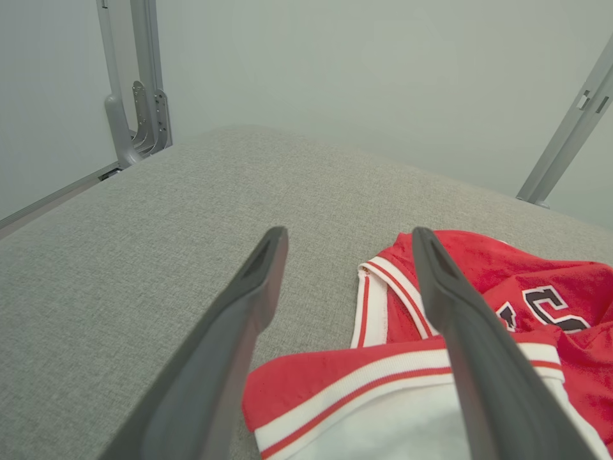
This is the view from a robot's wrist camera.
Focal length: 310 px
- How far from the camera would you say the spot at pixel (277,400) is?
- 15.6cm.
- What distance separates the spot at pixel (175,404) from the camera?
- 5.9cm.
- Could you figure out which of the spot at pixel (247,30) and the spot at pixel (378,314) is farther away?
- The spot at pixel (247,30).
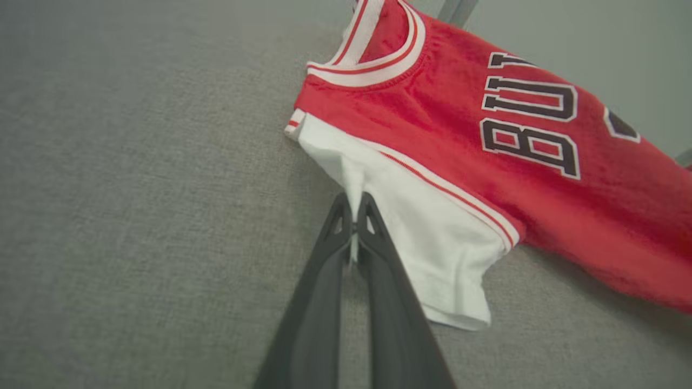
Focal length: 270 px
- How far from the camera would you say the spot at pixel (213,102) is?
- 17.4cm.
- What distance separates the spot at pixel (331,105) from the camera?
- 19.7cm.
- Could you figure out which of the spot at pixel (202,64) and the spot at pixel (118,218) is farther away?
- The spot at pixel (202,64).
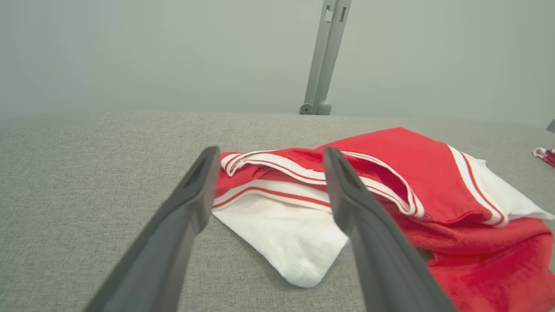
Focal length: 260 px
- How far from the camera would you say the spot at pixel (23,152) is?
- 27.5cm.
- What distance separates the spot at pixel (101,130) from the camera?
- 32.3cm.
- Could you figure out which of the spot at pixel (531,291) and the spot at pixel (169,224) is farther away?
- The spot at pixel (531,291).
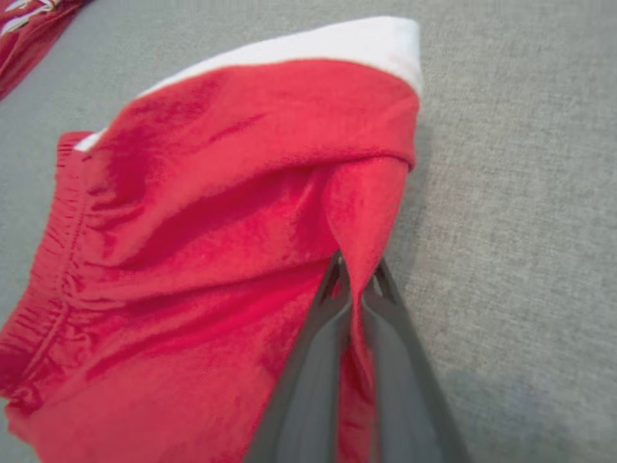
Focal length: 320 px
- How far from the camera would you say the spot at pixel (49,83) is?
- 30.7cm.
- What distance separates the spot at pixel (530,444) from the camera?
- 8.3cm.
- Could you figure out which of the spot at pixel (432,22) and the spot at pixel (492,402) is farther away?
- The spot at pixel (432,22).
